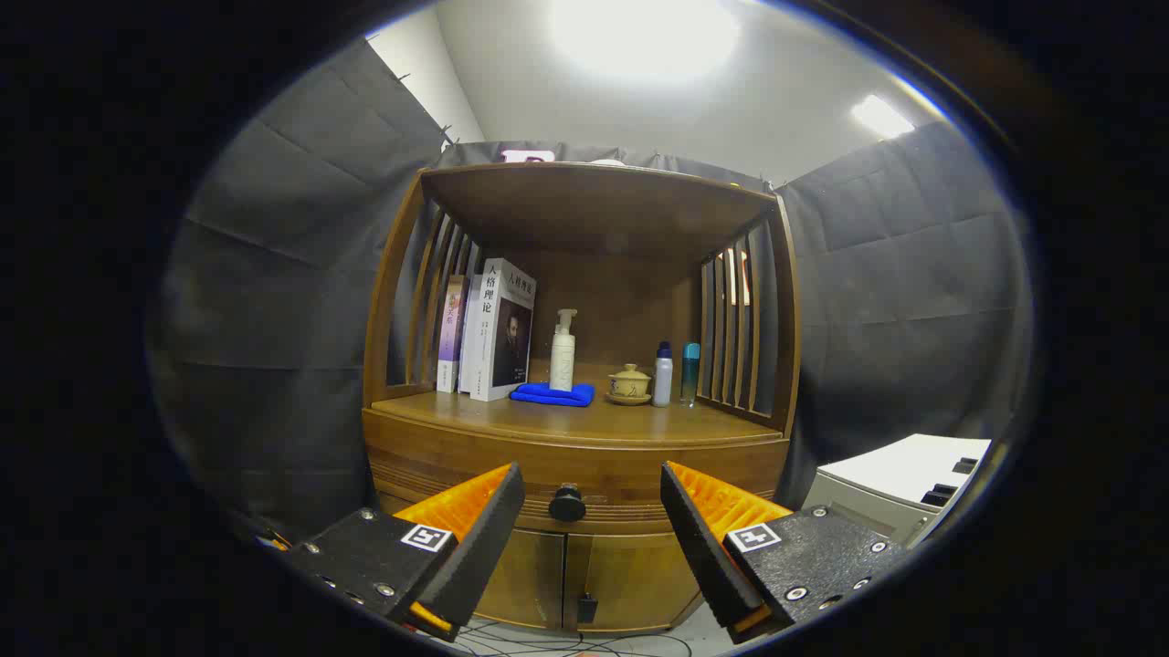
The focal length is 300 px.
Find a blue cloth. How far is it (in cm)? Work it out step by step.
Location: (533, 393)
Edge pixels: (511, 393), (594, 395)
Size in pixels = sqrt((594 - 511)^2 + (395 - 393)^2) = 83 px
True size ≈ 14.3 cm
Distance from the camera = focal length * true size / size in pixels = 300 * 14.3 / 83 = 51.7 cm
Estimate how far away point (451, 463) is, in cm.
27.7
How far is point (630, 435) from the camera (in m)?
0.321
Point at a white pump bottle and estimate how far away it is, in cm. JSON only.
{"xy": [562, 340], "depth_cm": 55.6}
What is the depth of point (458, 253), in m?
0.515
